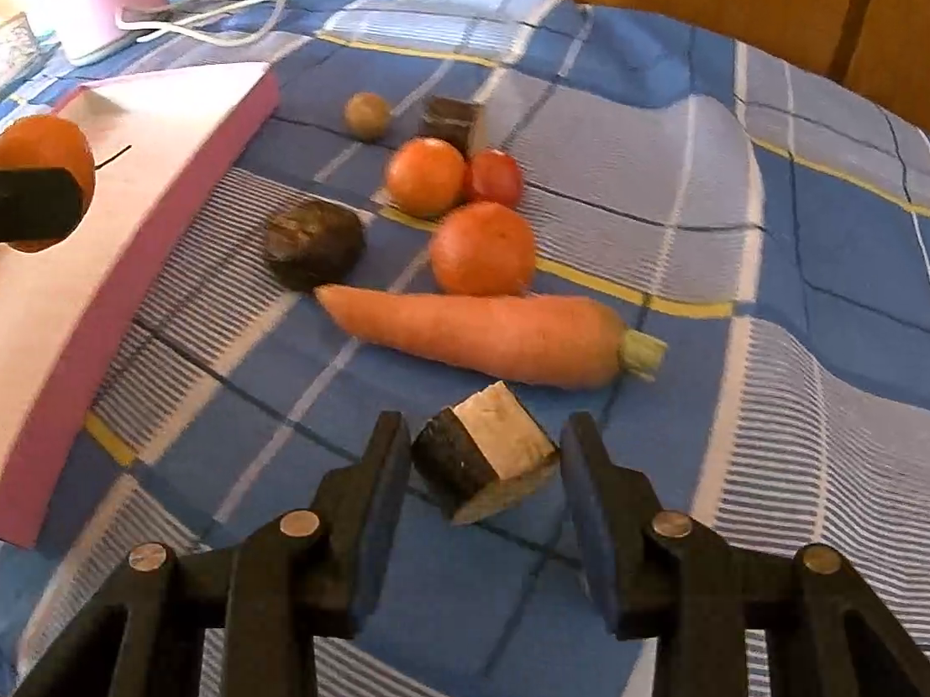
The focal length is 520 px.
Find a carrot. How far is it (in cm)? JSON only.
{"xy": [534, 340], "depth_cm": 16.0}
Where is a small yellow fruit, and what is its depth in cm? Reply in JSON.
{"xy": [366, 109], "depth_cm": 26.6}
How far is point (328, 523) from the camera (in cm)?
7.9
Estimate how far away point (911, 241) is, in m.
0.23
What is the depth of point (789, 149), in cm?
27.4
